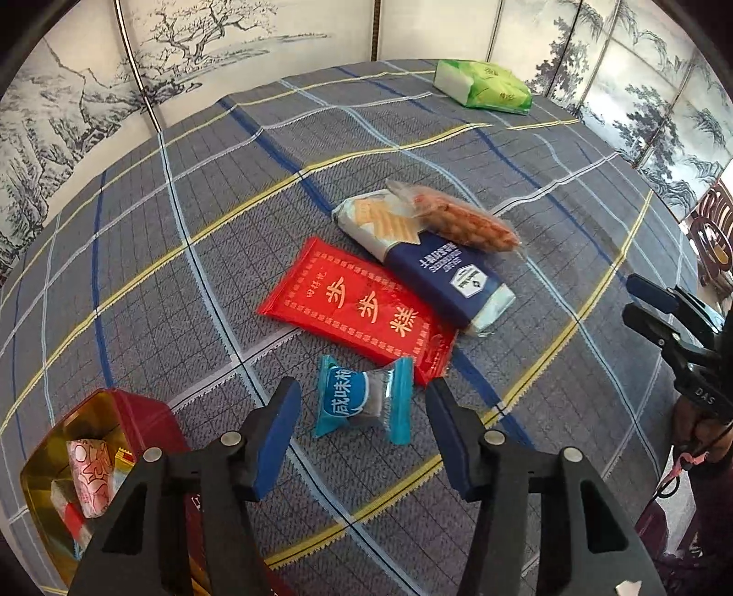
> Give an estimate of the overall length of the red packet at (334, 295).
About 4.2 inches, I think.
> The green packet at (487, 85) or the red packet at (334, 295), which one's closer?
The red packet sits closer.
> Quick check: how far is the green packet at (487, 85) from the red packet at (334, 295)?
Close to 14.5 inches.
